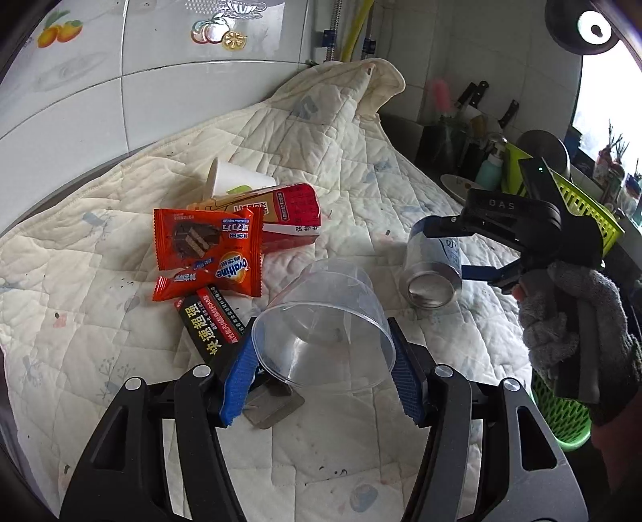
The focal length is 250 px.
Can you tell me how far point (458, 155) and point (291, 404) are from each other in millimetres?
775

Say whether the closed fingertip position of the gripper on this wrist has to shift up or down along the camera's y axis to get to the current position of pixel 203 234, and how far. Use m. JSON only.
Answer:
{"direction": "up", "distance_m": 0.058}

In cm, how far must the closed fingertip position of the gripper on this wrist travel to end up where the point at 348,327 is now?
2.7

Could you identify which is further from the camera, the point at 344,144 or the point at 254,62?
the point at 344,144

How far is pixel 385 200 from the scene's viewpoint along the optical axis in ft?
1.349

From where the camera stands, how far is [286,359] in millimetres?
134

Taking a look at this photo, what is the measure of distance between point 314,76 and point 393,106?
355 mm

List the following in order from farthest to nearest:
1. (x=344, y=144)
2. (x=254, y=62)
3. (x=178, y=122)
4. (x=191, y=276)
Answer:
(x=344, y=144)
(x=254, y=62)
(x=178, y=122)
(x=191, y=276)

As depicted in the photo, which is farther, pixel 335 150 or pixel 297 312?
pixel 335 150

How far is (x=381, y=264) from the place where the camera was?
291mm

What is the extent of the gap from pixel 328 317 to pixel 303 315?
0.015 metres

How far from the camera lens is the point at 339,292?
10.9 cm

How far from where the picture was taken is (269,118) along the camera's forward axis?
342 millimetres

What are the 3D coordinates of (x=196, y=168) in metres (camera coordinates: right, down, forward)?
(-0.176, -0.126, 0.295)

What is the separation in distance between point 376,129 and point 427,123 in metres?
0.283

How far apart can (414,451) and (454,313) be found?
0.160 metres

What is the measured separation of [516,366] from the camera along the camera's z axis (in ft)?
0.635

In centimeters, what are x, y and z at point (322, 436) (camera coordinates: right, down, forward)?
(-0.1, 12.7, 14.5)

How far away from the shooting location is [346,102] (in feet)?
1.096

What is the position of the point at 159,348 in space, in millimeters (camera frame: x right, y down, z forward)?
(-144, 78, 173)

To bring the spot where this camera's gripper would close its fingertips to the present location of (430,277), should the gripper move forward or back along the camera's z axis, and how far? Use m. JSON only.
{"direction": "forward", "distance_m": 0.084}

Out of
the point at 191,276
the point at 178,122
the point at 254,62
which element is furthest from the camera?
the point at 254,62

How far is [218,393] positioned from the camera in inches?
2.63

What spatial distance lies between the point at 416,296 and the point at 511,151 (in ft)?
1.582

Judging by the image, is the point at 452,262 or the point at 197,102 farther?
the point at 197,102

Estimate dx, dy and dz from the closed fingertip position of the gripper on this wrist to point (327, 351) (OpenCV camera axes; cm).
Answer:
(0.3, 2.0, 1.1)

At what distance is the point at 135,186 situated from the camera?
227 millimetres
